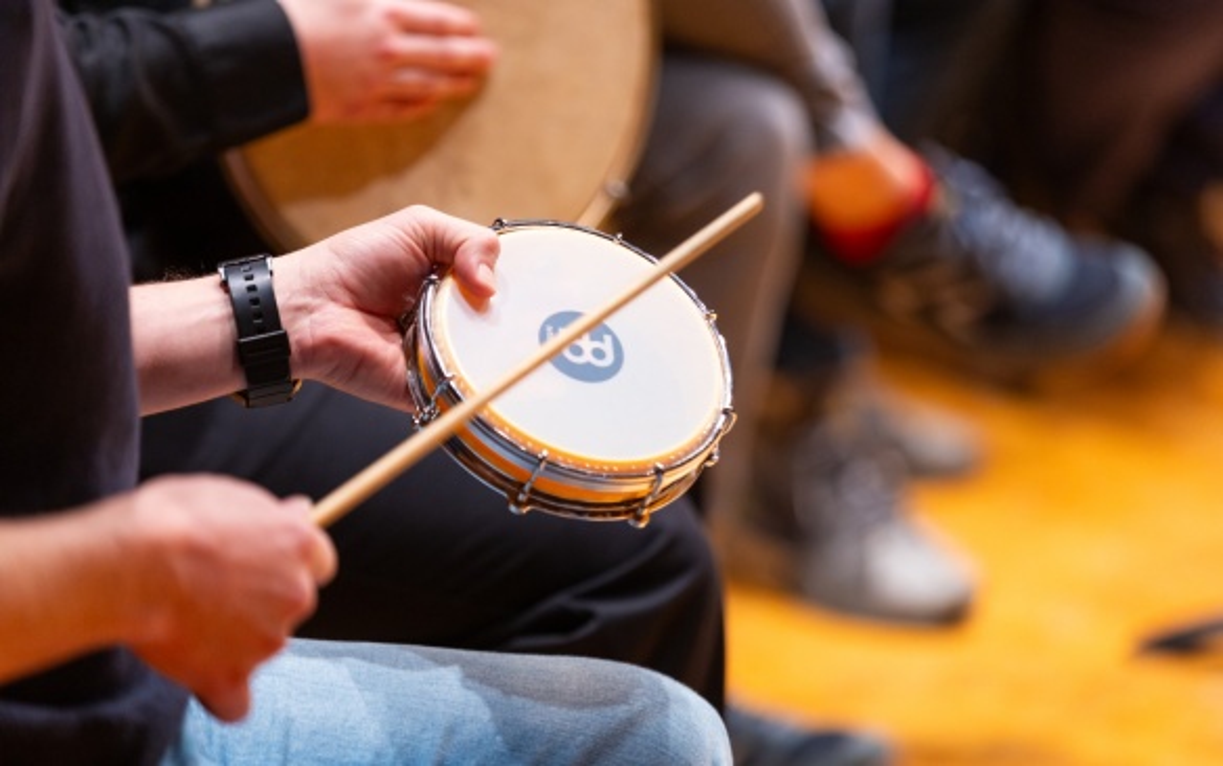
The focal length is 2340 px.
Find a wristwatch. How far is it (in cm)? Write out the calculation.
Position in the image: (258, 331)
Edge pixels: (243, 258), (273, 402)
Size in the image = sqrt((273 - 243)^2 + (402 - 258)^2) = 147 px
Real size ≈ 7.1 cm
Depth = focal length * real size / size in the image = 2340 * 7.1 / 147 = 113.0 cm
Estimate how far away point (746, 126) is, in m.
1.68
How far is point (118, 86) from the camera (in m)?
1.29
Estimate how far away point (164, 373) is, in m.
1.14
